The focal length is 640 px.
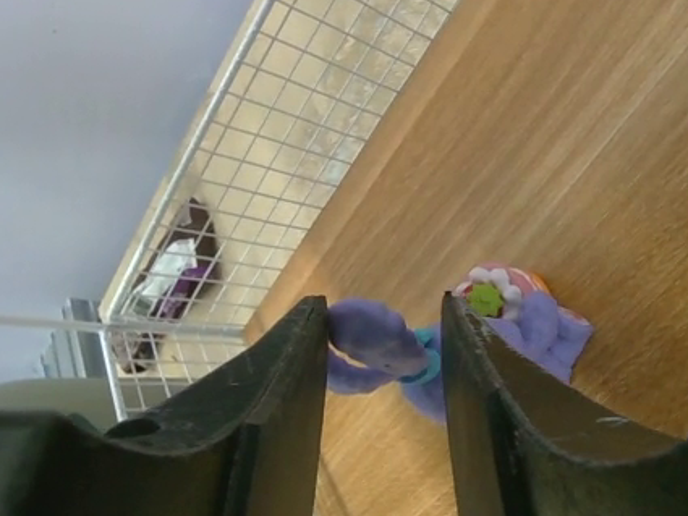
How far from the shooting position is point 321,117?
12.76 inches

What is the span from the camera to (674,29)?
0.583 ft

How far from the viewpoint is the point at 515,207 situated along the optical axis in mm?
213

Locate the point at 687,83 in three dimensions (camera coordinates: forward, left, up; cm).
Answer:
(17.3, -9.8, 5.0)

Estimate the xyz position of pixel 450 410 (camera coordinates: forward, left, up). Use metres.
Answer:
(0.113, -0.019, -0.027)

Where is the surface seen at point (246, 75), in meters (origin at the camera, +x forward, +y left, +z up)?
(0.387, 0.058, 0.111)

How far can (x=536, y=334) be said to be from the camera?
182 mm

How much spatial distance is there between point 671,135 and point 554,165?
0.038 metres

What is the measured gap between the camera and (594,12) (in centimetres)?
19.9

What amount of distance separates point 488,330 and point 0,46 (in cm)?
39.2

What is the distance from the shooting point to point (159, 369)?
42.0 cm

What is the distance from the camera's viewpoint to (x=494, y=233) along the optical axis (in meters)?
0.219

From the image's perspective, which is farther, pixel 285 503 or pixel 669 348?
pixel 669 348

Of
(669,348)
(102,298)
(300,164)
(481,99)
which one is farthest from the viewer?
(102,298)

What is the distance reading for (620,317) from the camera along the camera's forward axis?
7.11 inches

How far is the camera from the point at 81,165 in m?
0.469

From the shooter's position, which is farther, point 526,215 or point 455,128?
point 455,128

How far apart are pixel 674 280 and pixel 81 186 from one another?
1.394 ft

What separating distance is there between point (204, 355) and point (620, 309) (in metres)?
0.258

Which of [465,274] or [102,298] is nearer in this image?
[465,274]

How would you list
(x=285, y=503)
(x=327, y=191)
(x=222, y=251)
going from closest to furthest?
(x=285, y=503), (x=327, y=191), (x=222, y=251)

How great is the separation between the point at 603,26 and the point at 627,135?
39 mm

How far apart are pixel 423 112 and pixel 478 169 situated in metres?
0.040
